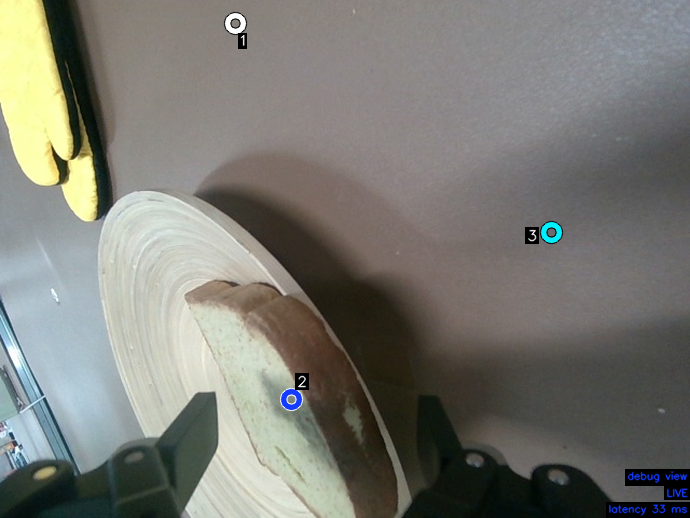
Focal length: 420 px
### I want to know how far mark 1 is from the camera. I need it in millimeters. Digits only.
197

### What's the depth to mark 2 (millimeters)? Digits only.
156

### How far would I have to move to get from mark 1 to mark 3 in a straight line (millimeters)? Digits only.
170

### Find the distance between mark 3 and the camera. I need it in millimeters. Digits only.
130

